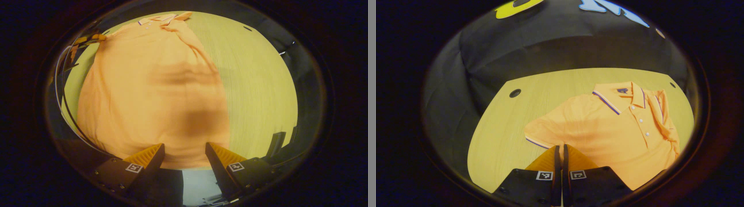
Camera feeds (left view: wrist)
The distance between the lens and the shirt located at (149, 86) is 13.3 cm.
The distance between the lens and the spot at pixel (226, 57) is 14.9 cm.
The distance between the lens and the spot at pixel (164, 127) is 12.8 cm.
